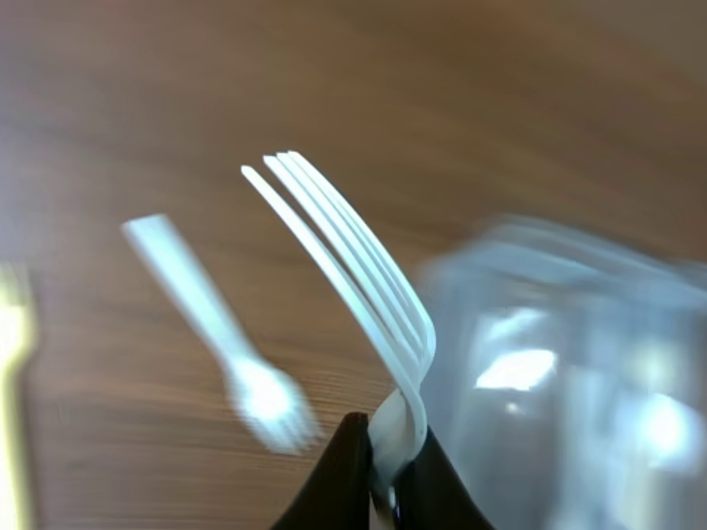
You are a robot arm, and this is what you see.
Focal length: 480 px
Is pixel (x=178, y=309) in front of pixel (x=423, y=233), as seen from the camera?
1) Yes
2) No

1)

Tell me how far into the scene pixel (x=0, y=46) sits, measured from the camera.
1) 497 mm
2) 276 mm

2)

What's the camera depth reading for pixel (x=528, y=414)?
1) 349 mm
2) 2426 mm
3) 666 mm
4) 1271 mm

1)

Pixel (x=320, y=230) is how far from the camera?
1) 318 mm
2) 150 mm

1)

